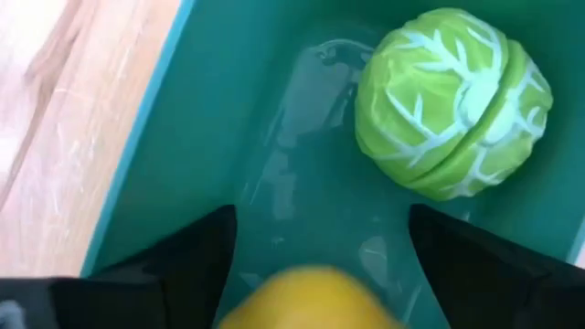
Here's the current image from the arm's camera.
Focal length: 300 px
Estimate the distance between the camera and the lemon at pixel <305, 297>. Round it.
0.08 metres from the camera.

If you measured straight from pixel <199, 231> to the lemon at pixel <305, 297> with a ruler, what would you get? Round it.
About 0.03 metres, straight-line.

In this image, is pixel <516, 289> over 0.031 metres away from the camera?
Yes

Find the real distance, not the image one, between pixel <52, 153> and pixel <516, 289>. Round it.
Close to 0.16 metres.

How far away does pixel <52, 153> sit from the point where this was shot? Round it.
0.12 metres, roughly.

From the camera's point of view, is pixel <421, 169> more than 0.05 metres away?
Yes

